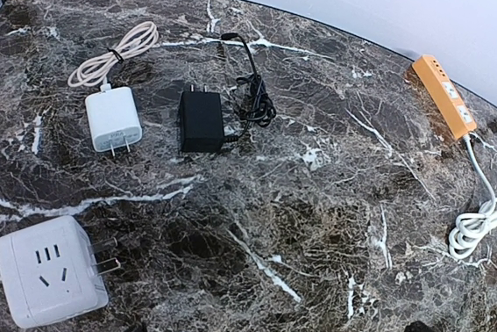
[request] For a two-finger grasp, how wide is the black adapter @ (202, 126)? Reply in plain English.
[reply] 36 millimeters or so.
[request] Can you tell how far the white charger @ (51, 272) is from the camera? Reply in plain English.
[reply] Depth: 132 millimeters.
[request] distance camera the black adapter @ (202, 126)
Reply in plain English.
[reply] Depth: 239 millimeters.
